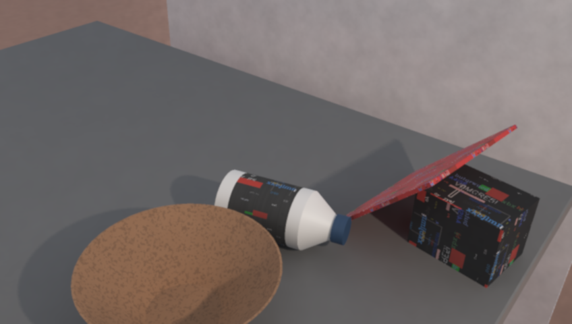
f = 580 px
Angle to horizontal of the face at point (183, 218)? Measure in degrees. 48°
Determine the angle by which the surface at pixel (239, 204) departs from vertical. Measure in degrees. 33°
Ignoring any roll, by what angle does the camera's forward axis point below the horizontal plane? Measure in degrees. 33°
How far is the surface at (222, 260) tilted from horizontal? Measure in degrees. 46°
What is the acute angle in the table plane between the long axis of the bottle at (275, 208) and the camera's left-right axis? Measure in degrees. 23°
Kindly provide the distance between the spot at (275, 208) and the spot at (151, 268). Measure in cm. 13.4 cm
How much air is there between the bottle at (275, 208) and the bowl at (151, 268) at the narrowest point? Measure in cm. 2.3 cm
